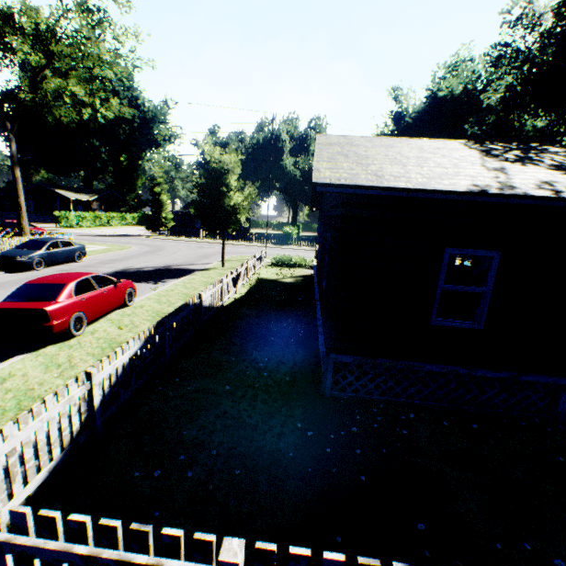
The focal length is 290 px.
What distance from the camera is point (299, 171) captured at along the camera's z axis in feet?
169

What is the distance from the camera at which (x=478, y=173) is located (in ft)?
17.9

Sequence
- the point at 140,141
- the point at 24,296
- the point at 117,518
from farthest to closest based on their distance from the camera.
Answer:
1. the point at 140,141
2. the point at 24,296
3. the point at 117,518

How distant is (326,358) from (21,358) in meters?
7.43

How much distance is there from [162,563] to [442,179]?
5.85m

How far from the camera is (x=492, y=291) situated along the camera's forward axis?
5.87 m

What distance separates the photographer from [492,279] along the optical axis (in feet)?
19.0

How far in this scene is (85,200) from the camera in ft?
184

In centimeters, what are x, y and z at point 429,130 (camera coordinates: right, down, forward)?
(3073, -3205, 6193)

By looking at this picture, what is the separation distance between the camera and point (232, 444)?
5.13 meters

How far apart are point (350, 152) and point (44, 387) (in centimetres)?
859

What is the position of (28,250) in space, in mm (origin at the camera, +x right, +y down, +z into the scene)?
(-14375, -1841, 16611)

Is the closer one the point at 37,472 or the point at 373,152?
the point at 37,472

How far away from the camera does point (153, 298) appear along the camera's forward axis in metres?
12.7

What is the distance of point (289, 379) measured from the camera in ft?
23.7

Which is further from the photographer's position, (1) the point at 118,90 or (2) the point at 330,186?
(1) the point at 118,90

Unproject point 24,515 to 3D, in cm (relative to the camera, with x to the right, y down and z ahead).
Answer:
(-198, 178, 223)

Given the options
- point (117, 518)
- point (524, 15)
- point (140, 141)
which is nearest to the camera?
point (117, 518)

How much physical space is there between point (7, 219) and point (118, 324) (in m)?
64.7

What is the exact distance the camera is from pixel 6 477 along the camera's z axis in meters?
4.12

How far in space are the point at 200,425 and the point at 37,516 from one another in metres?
2.39

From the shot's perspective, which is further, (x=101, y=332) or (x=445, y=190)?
(x=101, y=332)

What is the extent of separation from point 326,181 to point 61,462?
5758 millimetres
